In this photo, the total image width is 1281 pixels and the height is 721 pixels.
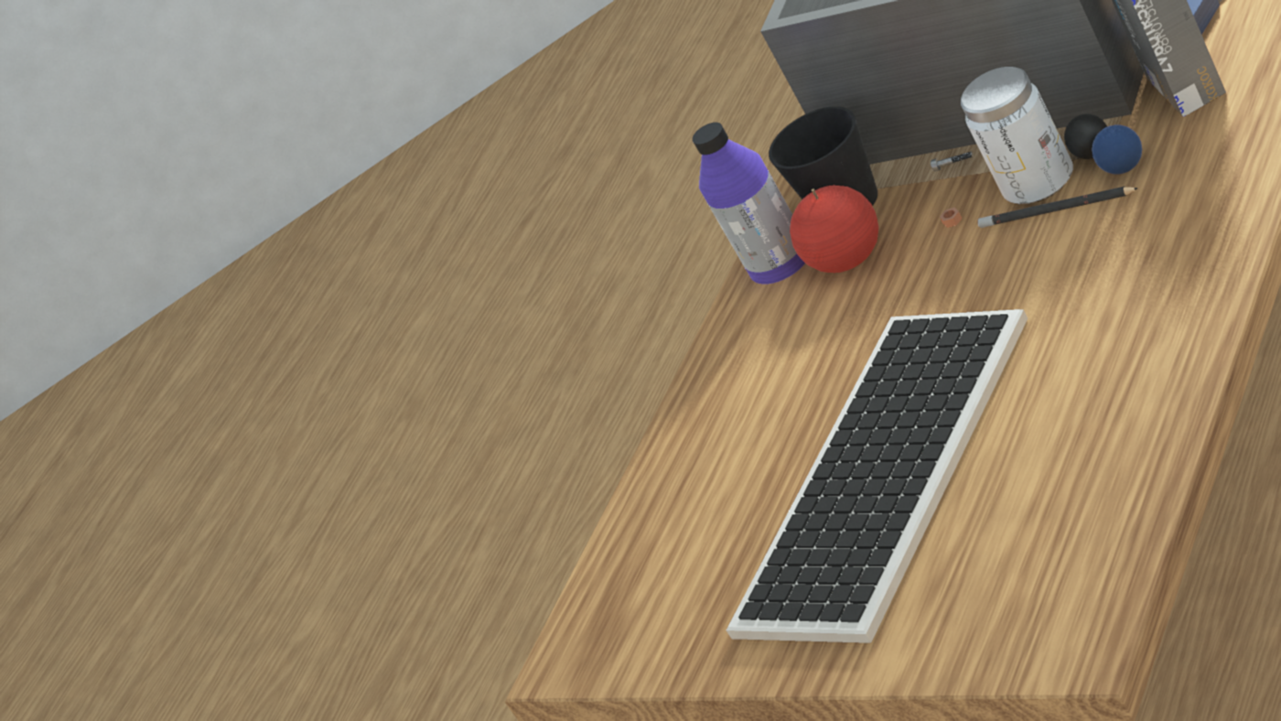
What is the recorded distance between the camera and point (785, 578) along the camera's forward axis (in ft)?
6.97

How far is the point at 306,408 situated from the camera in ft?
14.57

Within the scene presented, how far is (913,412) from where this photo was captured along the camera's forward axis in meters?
2.21

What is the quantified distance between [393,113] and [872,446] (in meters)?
2.88

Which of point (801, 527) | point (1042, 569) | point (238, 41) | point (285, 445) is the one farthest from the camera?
point (238, 41)

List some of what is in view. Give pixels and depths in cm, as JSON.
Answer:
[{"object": "ball", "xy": [1116, 149], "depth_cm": 232.1}]

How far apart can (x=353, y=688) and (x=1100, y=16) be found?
1811 millimetres

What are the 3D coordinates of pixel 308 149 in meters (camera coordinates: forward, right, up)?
(4.922, -0.604, 0.384)

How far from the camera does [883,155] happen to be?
2.54m

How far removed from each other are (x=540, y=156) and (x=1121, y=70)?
2.39 metres

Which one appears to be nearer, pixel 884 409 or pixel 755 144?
pixel 884 409

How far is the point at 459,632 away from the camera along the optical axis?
3788 millimetres

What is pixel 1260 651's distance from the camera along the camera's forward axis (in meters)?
3.06

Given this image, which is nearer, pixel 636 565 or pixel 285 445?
pixel 636 565

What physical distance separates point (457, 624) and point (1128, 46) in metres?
1.68

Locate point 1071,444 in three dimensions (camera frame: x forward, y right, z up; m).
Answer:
(2.113, 0.337, -0.065)

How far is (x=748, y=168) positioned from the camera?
2.42 m

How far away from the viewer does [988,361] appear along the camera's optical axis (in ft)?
7.27
